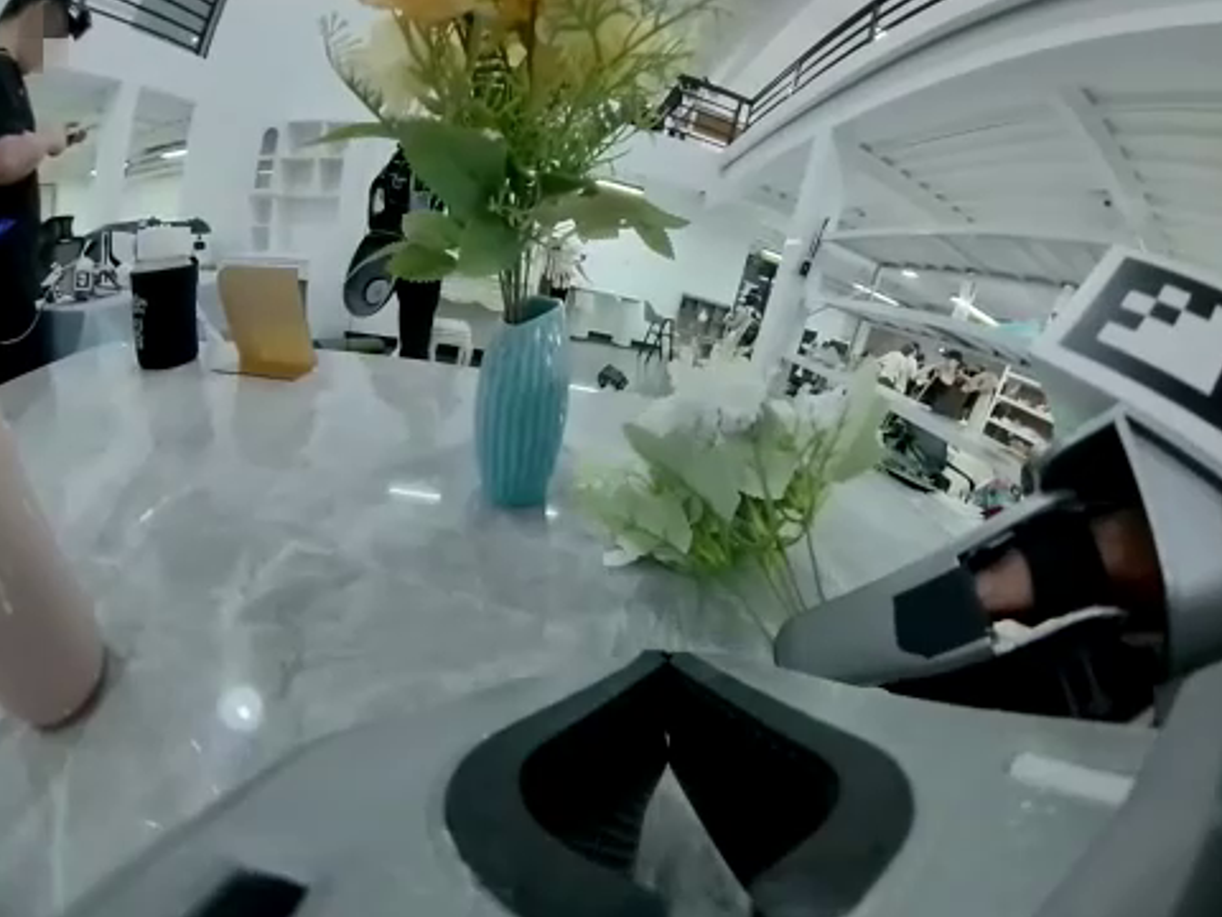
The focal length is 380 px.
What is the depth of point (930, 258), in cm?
185.4
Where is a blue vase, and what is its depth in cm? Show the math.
Pixel: (520, 406)
Edge pixels: (478, 397), (566, 406)
Size in pixels = sqrt((566 - 478)**2 + (406 - 397)**2) = 88 px
Actual size ~ 5.0 cm
Distance from the camera = focal length * actual size / size in pixels = 380 * 5.0 / 88 = 21.6 cm
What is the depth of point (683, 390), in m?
0.178
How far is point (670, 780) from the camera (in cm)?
12.2
